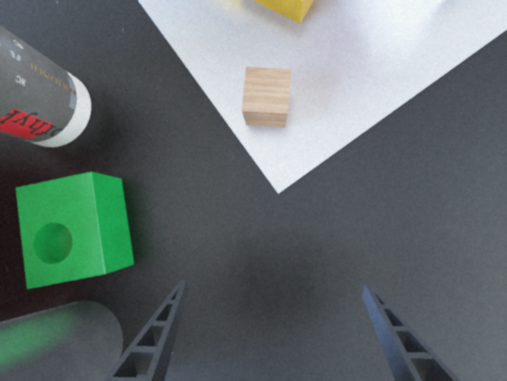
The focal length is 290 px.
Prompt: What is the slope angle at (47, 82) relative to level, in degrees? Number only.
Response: 90

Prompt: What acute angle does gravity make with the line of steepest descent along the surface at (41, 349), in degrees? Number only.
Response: 6

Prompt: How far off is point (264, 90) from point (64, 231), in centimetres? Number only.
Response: 15.3

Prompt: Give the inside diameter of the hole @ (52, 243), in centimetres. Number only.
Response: 2.4

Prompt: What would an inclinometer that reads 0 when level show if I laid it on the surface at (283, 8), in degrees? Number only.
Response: 90

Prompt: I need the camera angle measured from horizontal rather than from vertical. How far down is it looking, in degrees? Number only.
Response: 84

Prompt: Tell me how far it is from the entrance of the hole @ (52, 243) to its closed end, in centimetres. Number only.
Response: 1.1

